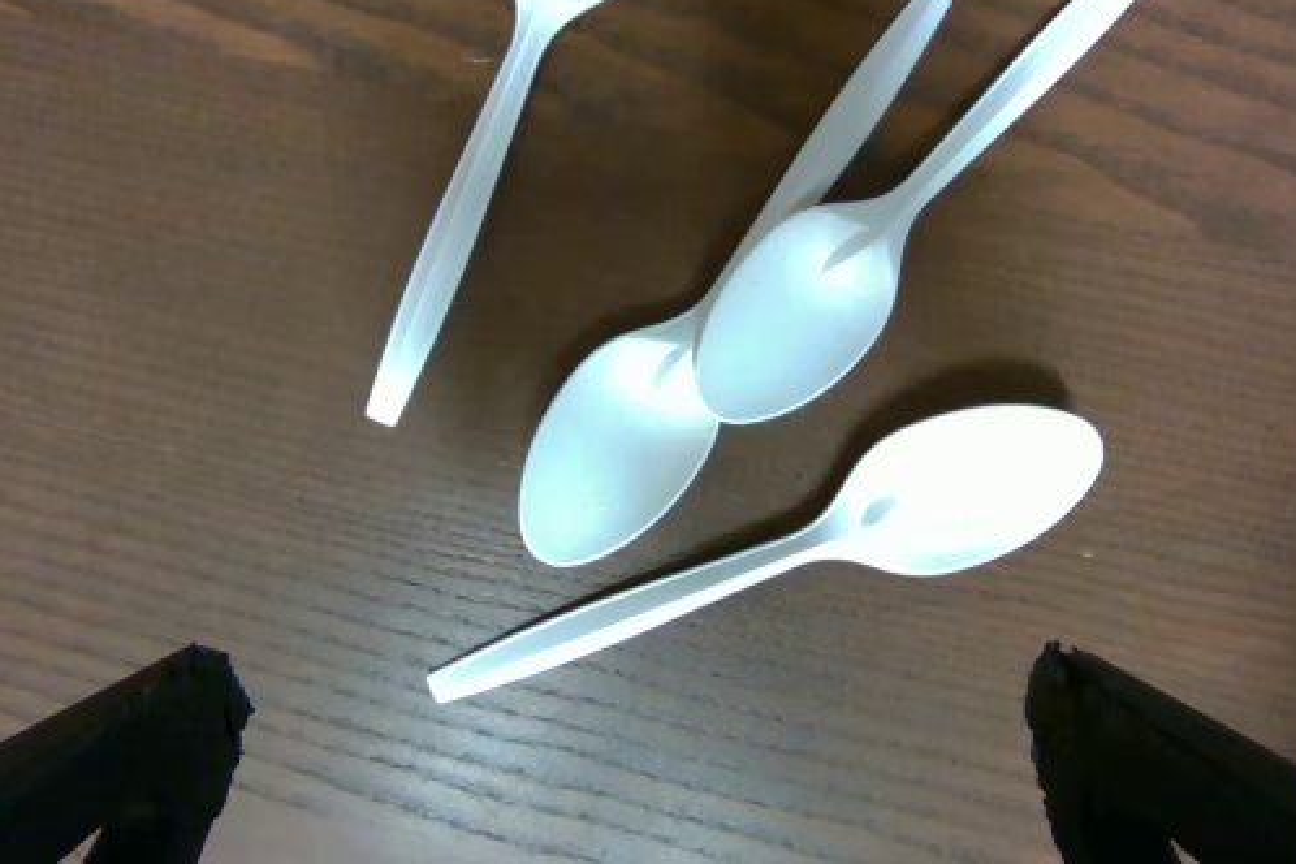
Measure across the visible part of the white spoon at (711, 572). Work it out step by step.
Actual size ~ 15.7 cm
Endpoints: (470, 653), (1102, 442)
Apparent size = sqrt((1102 - 470)**2 + (653 - 442)**2) = 666 px
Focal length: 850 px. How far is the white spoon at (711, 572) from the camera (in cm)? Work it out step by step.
Depth = focal length * actual size / apparent size = 850 * 15.7 / 666 = 20.0 cm
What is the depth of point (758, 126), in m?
0.21
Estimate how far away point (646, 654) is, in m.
0.21
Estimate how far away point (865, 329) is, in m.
0.20
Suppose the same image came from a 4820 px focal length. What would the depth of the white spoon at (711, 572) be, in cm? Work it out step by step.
Depth = focal length * actual size / apparent size = 4820 * 15.7 / 666 = 113.6 cm
